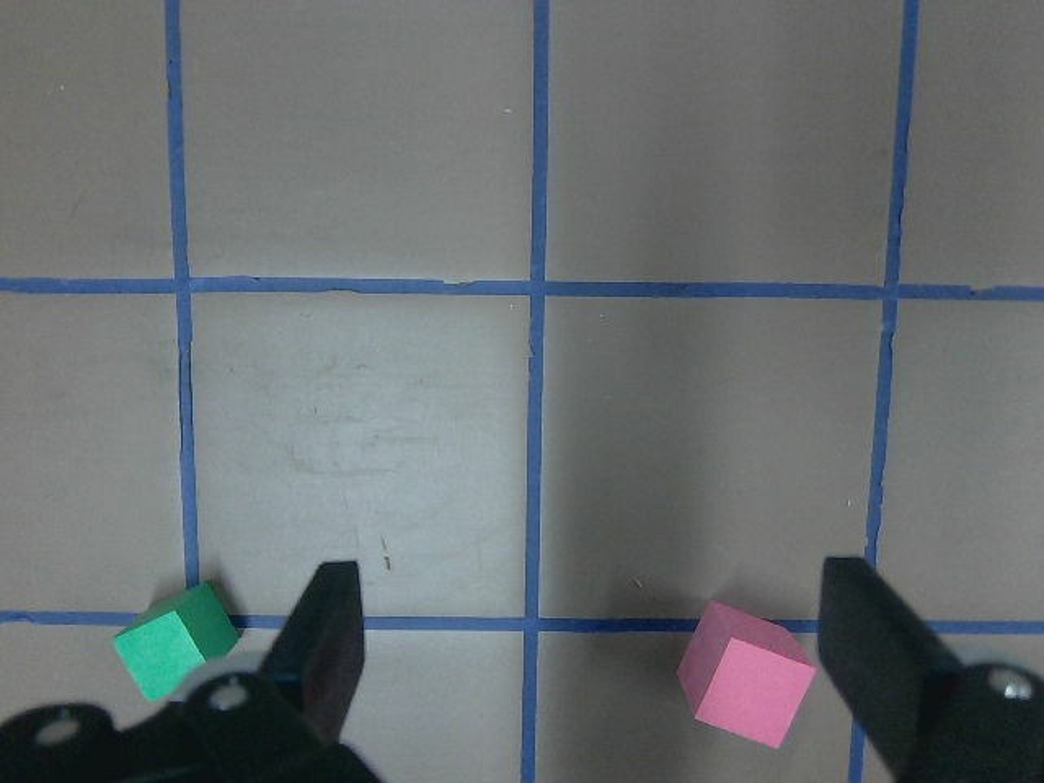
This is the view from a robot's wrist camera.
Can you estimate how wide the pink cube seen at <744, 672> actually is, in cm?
Roughly 7.9cm
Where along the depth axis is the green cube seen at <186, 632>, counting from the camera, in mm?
Roughly 483mm
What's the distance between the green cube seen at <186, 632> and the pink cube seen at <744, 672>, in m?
Roughly 0.353m
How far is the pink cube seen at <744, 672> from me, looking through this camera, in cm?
Roughly 47.9cm
